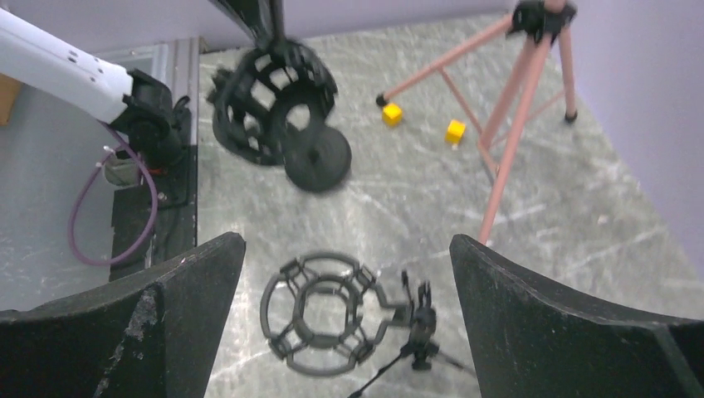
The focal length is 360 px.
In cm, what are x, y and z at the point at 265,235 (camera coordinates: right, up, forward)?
(-14.0, -5.8, 54.1)

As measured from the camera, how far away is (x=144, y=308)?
0.08 m

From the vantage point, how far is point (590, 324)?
0.06 meters

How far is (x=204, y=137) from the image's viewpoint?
0.63 m

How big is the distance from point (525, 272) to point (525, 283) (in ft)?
0.03

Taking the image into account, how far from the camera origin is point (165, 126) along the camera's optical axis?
1.668ft

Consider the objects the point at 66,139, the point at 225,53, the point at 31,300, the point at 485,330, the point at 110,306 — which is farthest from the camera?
the point at 225,53

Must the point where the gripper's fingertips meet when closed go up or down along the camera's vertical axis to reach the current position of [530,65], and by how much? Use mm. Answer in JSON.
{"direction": "up", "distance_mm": 161}

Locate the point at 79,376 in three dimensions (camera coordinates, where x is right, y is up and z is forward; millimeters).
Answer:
(-51, -33, 65)

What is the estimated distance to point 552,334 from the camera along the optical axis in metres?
0.07

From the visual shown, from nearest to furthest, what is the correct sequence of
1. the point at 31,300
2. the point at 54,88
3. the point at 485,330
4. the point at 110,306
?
the point at 110,306
the point at 485,330
the point at 54,88
the point at 31,300

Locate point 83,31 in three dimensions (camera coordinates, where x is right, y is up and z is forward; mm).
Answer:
(-533, 322, 690)

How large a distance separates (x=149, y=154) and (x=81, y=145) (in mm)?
181

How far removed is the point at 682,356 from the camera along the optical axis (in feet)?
0.15

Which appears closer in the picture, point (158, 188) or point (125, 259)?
point (125, 259)

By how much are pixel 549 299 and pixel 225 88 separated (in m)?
0.28

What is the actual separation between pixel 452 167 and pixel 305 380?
389 mm

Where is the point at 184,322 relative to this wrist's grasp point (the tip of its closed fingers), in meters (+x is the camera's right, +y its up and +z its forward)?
(-0.044, -0.017, -0.047)

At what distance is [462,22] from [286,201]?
0.55 meters

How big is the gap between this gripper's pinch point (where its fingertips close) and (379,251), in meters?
0.39

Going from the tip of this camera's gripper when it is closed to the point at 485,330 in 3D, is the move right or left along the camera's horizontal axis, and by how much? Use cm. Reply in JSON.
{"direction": "right", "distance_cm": 4.5}

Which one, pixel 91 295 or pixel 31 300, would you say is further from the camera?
pixel 31 300

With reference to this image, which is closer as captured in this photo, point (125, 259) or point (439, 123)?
point (125, 259)

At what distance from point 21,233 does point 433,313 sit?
622 millimetres

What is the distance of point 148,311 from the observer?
85mm

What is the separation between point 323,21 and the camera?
2.520 ft

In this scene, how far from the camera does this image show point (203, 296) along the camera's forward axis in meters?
0.12
